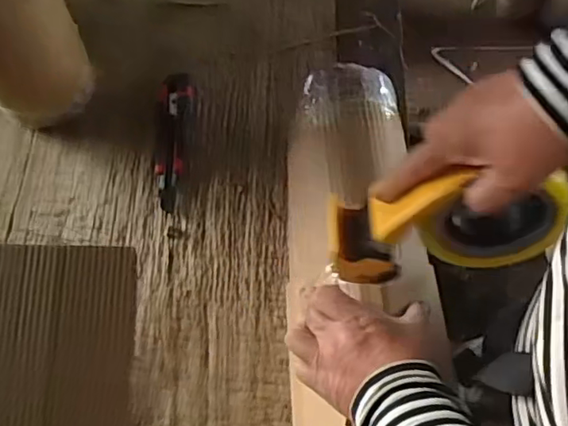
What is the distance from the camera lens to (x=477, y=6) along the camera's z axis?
5.746ft

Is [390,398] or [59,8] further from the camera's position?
[59,8]

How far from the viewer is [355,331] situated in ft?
1.46

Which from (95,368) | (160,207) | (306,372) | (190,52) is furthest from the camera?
(190,52)

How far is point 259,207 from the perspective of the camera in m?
0.67

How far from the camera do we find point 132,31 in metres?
0.77

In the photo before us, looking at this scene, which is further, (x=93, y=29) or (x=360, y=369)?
(x=93, y=29)

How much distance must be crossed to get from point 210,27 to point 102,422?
19.89 inches

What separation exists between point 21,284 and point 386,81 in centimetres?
43.2

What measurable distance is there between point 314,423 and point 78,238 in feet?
1.12

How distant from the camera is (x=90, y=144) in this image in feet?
2.33

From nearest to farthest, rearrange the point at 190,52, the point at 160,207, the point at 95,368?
the point at 95,368
the point at 160,207
the point at 190,52

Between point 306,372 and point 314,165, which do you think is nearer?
point 306,372

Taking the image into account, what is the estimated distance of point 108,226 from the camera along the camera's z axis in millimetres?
665

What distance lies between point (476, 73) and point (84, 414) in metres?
1.32

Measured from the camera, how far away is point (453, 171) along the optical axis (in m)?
0.39

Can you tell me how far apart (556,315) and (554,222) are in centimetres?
15.4

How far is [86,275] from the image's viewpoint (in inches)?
23.63

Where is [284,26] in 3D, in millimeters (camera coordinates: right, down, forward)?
(1, -249, 769)

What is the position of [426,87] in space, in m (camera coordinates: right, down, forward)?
(0.342, -0.299, 1.378)

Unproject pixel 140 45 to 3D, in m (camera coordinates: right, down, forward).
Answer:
(-0.191, -0.223, 0.767)

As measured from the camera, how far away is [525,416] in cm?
38.2

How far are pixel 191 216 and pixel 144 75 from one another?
21.0 cm
